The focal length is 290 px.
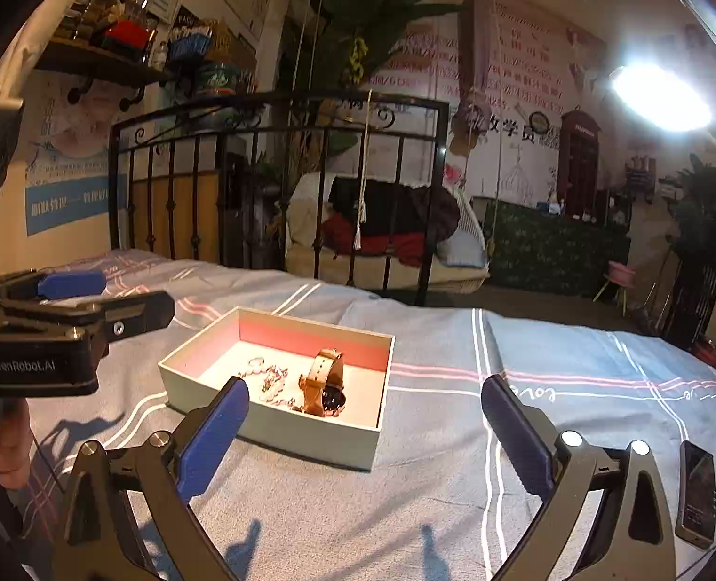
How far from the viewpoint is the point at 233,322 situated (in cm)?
33.3

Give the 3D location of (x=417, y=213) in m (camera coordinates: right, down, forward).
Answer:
(0.328, -0.425, 1.531)

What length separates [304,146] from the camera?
192.6 centimetres

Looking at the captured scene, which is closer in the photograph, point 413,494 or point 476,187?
point 413,494

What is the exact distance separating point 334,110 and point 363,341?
2229 mm

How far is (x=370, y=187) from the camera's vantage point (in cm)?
161.5

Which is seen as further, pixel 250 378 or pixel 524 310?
pixel 524 310

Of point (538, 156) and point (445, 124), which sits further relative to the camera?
point (538, 156)

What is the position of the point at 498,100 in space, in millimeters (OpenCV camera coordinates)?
(1337, -1825, 2095)

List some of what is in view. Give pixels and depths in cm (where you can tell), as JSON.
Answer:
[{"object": "dark phone", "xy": [698, 493]}, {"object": "box", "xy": [317, 442], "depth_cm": 19.0}]

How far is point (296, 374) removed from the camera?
0.304 metres

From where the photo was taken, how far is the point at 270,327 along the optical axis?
0.337 m

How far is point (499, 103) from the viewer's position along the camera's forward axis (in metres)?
2.104

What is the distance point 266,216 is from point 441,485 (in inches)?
91.60

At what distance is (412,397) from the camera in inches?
11.16

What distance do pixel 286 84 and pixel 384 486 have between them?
2.689 m

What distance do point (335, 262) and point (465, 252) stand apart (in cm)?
66.6

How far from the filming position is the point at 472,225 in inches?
64.69
